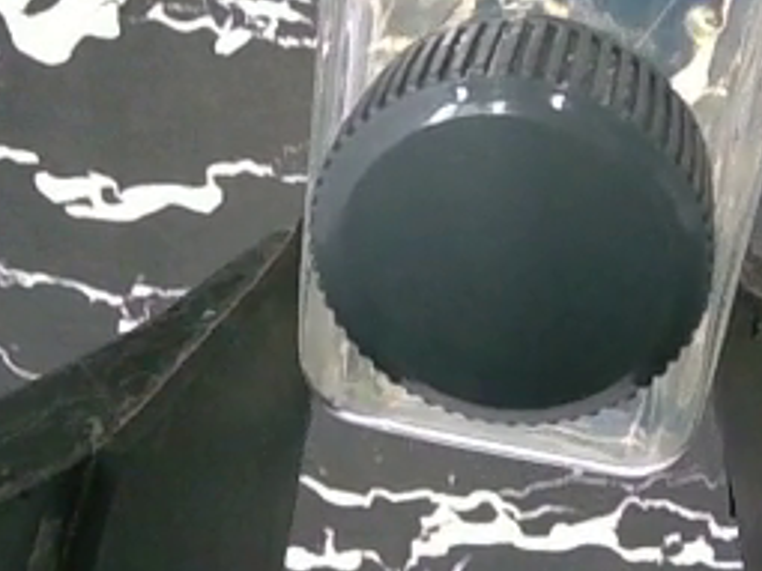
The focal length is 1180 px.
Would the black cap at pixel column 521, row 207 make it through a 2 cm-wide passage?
no
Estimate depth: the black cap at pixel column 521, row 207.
96 mm
